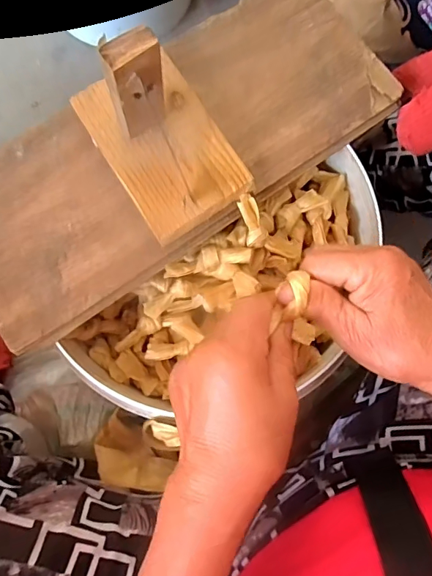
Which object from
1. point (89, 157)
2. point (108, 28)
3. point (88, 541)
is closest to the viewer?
point (88, 541)

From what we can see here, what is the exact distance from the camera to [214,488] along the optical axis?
0.813ft

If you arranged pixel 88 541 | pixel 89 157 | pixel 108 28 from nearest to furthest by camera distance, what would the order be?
pixel 88 541, pixel 89 157, pixel 108 28

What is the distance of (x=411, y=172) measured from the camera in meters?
0.45

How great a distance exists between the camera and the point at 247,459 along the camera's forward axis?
25.1 centimetres

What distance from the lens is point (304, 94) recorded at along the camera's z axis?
1.294 feet

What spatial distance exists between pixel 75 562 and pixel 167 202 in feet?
0.90

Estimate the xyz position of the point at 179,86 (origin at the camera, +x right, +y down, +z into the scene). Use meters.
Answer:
(-0.030, -0.165, 0.373)

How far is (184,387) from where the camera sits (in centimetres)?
27.0

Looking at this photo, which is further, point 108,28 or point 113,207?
point 108,28

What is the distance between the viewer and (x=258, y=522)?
0.36 m

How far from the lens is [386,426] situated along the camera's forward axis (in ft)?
1.20

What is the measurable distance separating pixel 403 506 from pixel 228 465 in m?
0.12

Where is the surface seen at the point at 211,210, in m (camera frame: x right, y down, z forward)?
(-0.003, -0.061, 0.358)

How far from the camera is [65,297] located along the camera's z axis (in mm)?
363

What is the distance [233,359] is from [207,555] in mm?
104

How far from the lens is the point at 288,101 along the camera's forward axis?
39.2cm

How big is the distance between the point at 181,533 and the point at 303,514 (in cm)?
12.4

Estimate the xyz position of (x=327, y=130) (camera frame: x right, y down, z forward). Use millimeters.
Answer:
(95, -134, 386)

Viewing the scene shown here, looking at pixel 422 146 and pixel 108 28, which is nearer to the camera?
pixel 422 146

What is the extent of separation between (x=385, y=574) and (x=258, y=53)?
0.40 meters

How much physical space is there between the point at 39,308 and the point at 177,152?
0.540 ft
